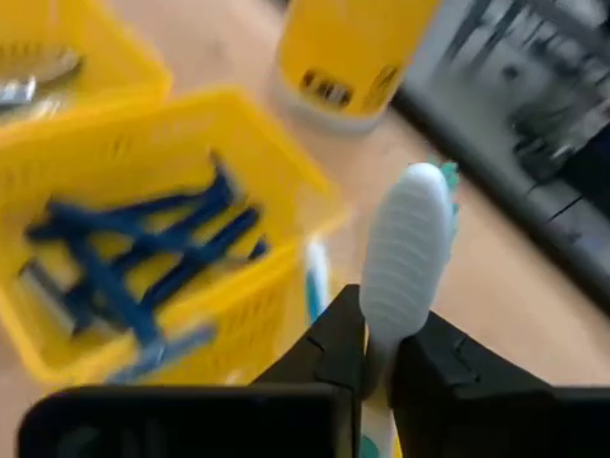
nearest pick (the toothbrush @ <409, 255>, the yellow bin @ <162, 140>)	The toothbrush
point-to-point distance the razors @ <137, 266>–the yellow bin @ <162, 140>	7.2 cm
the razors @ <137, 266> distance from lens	21.1 cm
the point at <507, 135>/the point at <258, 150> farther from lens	The point at <507, 135>
